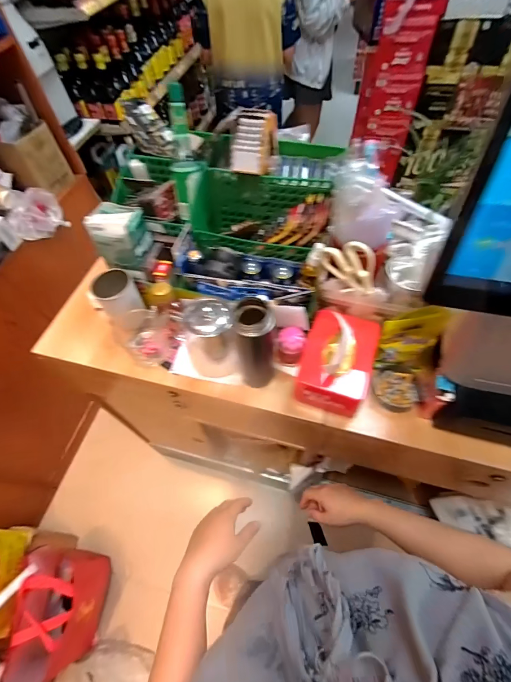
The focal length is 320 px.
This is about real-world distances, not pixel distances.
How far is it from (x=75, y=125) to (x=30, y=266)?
0.583 m

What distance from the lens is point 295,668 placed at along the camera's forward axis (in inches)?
8.24

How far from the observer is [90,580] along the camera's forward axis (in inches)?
39.59

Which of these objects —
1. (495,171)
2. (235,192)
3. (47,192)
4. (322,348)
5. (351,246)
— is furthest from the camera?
(47,192)

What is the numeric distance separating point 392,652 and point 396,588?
4.5 cm

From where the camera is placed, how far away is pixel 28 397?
46.75 inches

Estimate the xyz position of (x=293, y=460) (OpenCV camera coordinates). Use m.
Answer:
(0.132, 0.420, 1.124)

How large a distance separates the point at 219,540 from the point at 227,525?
0.022 metres

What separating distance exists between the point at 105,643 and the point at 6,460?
714mm

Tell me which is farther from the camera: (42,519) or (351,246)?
(42,519)

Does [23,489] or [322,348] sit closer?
[322,348]

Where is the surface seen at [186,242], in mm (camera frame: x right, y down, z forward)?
(-124, -178, 579)

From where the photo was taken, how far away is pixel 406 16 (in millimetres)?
1211

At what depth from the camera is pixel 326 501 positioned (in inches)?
21.14

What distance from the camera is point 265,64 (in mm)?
1391

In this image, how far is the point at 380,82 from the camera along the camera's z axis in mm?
1415

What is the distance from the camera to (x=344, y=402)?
518mm

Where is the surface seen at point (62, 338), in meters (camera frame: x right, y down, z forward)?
(-0.406, -0.005, 0.673)

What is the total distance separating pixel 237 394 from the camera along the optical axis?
0.585 meters

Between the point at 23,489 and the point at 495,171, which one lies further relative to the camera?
the point at 23,489

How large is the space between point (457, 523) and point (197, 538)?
746 millimetres

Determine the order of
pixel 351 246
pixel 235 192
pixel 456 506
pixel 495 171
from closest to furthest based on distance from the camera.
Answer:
pixel 495 171
pixel 351 246
pixel 235 192
pixel 456 506

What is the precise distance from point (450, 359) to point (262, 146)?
1.536ft
